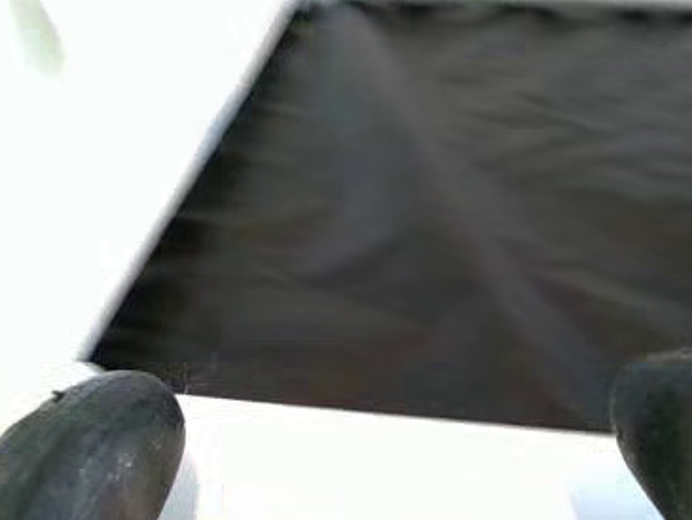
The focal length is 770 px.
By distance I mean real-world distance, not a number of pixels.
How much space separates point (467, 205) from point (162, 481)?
0.204m

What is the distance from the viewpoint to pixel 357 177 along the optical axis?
11.66 inches

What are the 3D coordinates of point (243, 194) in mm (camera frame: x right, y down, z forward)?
(-36, -22, 268)

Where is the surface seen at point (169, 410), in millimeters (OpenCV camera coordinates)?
(-22, 19, 93)

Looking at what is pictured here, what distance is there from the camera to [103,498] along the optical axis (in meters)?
0.073

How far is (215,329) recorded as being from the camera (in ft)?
0.639

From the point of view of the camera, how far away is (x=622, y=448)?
100 millimetres

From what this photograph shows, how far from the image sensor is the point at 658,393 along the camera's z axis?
91 mm

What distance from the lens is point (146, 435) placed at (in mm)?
84

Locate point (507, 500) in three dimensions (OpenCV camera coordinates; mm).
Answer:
(24, 36, 113)

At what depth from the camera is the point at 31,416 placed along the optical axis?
0.076m

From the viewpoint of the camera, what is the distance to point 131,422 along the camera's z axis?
8.1 cm

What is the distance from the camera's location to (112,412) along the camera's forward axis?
79 mm

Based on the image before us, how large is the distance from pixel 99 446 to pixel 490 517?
0.204 feet
